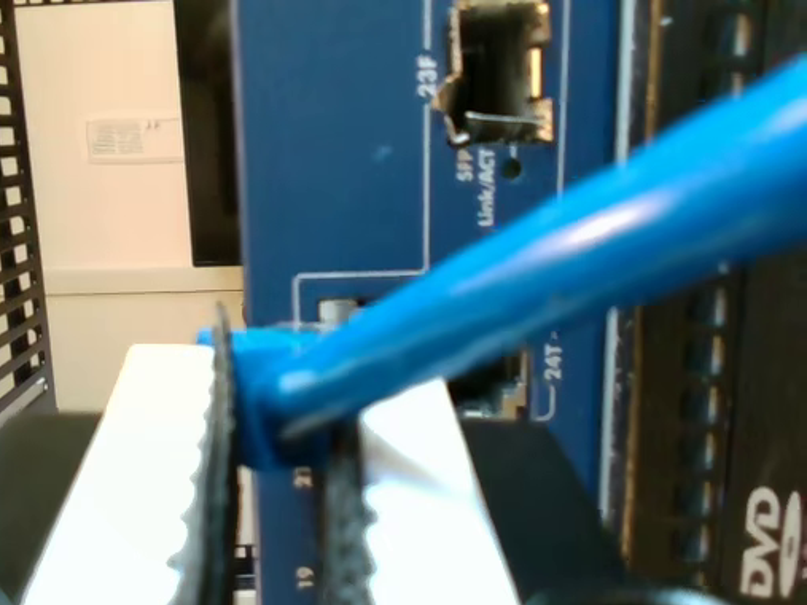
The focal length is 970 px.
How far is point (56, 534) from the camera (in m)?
0.076
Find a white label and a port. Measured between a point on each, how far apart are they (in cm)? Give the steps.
White label: pixel (126, 139), depth ≈ 229.7 cm
Port: pixel (491, 99), depth ≈ 11.3 cm
Gap across the image ≈ 69.8 cm
Depth gap = 229.7 - 11.3 = 218.4 cm
Distance = sqrt(gap across the image^2 + depth gap^2) = sqrt(69.8^2 + 218.4^2) = 229.3 cm
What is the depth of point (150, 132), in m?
2.296
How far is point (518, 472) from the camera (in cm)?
8.7
